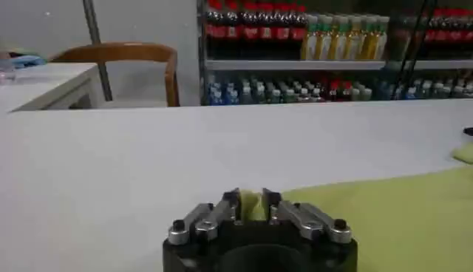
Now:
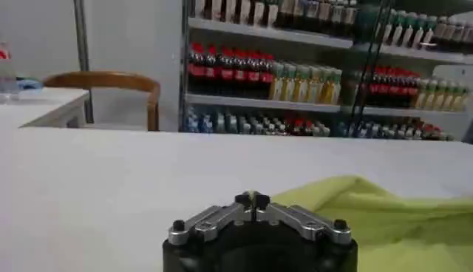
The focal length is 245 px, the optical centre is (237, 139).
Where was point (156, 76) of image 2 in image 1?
[172, 43]
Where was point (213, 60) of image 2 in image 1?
[234, 17]
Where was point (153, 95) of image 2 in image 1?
[170, 65]
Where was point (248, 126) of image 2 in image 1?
[278, 93]
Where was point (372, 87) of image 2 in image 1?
[428, 35]
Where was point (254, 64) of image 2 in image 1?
[283, 18]
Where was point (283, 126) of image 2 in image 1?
[317, 90]
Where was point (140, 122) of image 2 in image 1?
[158, 96]
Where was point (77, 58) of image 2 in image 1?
[86, 27]
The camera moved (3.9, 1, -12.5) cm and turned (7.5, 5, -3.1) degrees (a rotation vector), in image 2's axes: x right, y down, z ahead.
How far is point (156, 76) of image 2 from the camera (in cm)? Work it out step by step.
Same point in image 1: (172, 43)
Lens distortion: small
With the camera's turn undone = (172, 43) rotated by (-7.5, -5, 3.1) degrees = (156, 73)
Shift in y = 73 − 76 = -3 px, too small to triangulate
Estimated depth ≈ 170.6 cm
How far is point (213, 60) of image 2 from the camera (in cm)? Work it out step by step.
Same point in image 1: (234, 17)
Lens distortion: small
With the camera's turn undone = (234, 17) rotated by (-7.5, -5, 3.1) degrees = (219, 54)
Shift in x = 219 − 213 = 6 px, too small to triangulate
Estimated depth ≈ 122.6 cm
